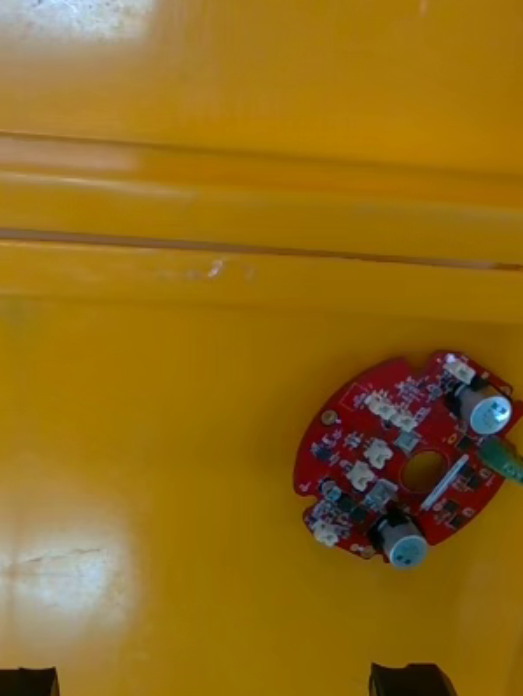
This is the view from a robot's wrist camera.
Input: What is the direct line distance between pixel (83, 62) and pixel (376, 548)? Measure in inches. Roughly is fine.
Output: about 8 in
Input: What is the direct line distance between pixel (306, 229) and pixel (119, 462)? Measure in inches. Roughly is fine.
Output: about 5 in
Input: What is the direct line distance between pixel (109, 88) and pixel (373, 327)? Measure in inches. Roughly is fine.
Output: about 5 in
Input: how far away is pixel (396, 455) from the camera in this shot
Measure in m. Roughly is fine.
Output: about 0.26 m
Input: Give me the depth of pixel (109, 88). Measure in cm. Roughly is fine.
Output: about 22 cm
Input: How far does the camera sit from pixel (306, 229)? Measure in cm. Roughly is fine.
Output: about 18 cm
